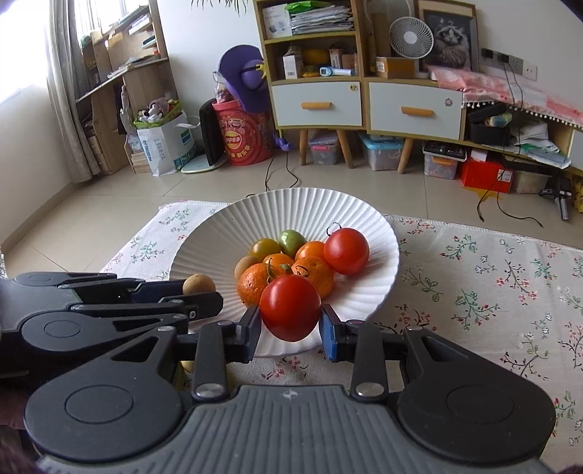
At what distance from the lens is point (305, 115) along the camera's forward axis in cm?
97.5

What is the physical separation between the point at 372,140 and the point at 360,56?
363 millimetres

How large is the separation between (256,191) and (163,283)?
0.93 metres

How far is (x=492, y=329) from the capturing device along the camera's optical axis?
178 millimetres

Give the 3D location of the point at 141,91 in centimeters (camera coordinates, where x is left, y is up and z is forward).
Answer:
(87.2, 92.3, 123.6)

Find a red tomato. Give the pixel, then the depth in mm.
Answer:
[290,307], 119 mm

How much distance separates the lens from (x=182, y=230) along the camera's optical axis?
0.36m

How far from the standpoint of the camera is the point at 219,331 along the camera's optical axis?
87mm

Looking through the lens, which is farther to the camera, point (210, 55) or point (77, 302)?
point (210, 55)

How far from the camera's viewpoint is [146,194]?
4.183 feet

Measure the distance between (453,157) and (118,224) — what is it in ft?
4.83

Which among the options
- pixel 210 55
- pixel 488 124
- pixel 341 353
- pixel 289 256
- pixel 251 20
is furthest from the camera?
pixel 210 55

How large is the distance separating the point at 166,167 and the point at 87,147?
871 millimetres

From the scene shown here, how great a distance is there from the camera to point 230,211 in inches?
11.76

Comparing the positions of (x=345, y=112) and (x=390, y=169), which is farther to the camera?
(x=390, y=169)

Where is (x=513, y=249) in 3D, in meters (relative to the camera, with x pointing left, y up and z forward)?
(-0.257, -0.002, 0.232)

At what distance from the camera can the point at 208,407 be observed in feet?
0.16

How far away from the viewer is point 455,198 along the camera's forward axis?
2.818 ft
